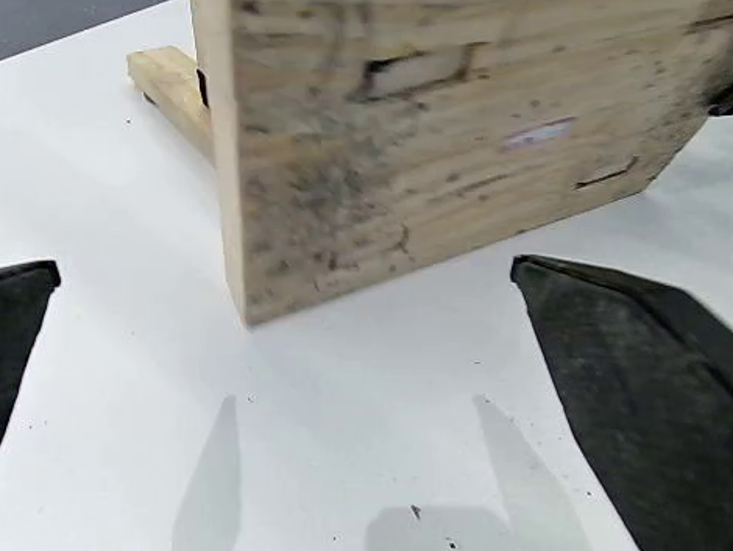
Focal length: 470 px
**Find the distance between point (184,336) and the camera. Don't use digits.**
Nineteen centimetres.

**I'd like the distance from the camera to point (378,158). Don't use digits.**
Sixteen centimetres.

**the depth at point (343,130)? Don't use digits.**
Fourteen centimetres.

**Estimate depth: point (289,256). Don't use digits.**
Eighteen centimetres.

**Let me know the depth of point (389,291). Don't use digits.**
Twenty-two centimetres.

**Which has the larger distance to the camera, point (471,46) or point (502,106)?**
Point (502,106).

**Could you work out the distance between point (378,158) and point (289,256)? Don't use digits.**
Five centimetres.

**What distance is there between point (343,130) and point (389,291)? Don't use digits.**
Ten centimetres.

